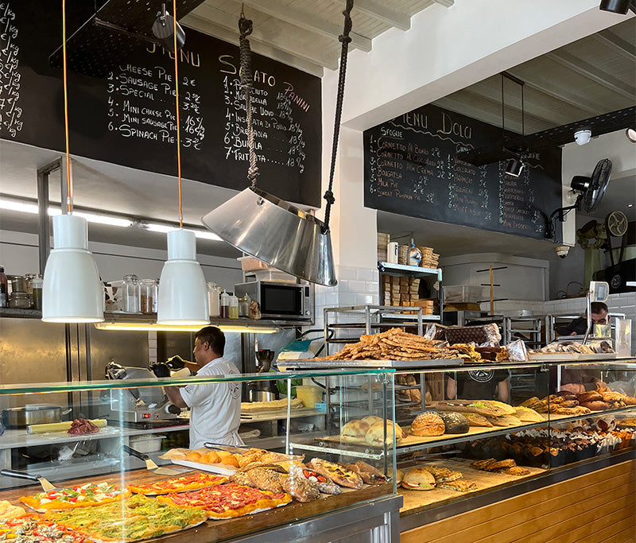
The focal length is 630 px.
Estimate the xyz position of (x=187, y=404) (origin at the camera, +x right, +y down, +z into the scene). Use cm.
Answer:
(-46, 47, 221)

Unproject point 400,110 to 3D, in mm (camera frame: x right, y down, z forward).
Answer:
(706, -1378, 5375)

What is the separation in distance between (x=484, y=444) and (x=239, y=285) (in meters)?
2.64

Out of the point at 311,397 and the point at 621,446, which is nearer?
the point at 311,397

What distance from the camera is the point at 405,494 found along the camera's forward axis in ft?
10.2

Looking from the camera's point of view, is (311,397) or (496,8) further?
(496,8)

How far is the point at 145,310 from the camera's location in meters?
4.63

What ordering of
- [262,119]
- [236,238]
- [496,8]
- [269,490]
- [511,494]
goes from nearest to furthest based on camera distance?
[269,490] < [236,238] < [511,494] < [496,8] < [262,119]

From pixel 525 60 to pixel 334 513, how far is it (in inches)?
140

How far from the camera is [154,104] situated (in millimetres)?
4668

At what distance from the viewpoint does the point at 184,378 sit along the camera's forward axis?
2082mm

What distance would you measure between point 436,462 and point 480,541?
1.99ft

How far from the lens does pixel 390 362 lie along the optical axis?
9.72 ft

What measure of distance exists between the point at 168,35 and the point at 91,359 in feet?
7.97

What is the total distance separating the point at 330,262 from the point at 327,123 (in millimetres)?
2959

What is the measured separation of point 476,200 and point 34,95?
476 centimetres

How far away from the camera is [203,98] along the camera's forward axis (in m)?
4.96

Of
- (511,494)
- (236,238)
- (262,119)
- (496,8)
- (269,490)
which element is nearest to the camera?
(269,490)

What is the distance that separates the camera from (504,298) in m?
9.16

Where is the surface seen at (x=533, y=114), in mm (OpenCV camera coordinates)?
(2502, -1816, 7262)

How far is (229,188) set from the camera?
201 inches

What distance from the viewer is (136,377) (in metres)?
4.43
